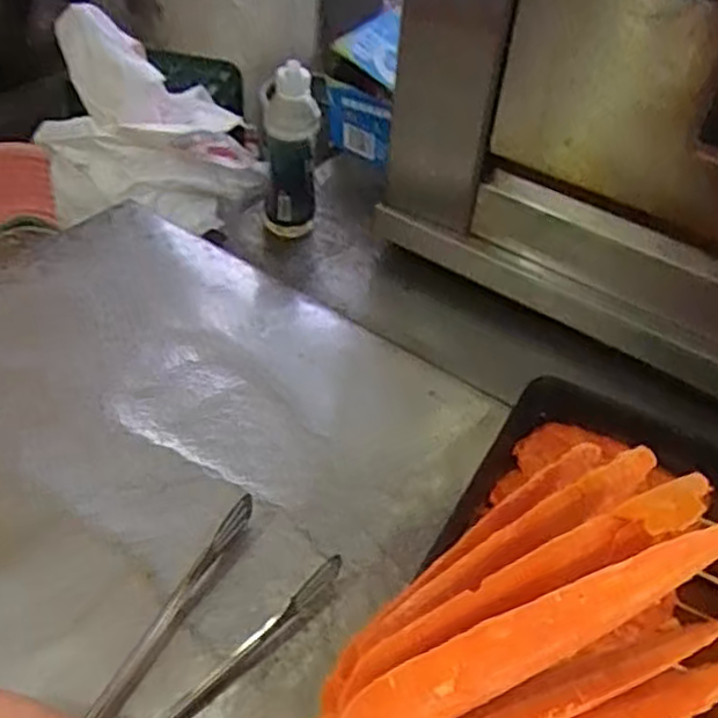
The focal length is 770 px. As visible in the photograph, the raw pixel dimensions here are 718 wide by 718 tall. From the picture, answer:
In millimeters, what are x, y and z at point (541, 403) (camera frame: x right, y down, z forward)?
(184, 45, 784)

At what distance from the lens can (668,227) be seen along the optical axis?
83.5 cm

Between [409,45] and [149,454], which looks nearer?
[149,454]

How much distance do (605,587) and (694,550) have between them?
4.5 cm

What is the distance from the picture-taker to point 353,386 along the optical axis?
84.1 centimetres

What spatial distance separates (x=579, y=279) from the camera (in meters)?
0.952

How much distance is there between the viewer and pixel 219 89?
163.1cm

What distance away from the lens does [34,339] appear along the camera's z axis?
2.791ft

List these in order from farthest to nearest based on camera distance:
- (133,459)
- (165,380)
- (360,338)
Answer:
(360,338), (165,380), (133,459)

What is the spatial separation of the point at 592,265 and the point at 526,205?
0.351 feet

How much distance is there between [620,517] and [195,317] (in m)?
0.633

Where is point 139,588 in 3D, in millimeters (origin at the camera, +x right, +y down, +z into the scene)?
(-182, 190, 627)

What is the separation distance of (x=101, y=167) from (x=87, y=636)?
0.775m

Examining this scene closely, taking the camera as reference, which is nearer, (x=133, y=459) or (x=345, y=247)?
(x=133, y=459)

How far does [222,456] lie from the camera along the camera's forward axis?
2.451 feet

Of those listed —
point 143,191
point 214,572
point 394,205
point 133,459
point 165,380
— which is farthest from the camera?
point 143,191

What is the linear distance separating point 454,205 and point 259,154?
0.408 meters

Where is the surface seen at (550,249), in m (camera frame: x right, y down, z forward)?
(0.231, -0.132, 0.947)

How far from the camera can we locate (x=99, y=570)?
25.14 inches

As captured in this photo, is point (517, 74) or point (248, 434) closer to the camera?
point (248, 434)

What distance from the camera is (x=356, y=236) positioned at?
108.9 centimetres

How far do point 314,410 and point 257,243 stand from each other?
14.43 inches

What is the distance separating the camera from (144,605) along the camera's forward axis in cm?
61.8
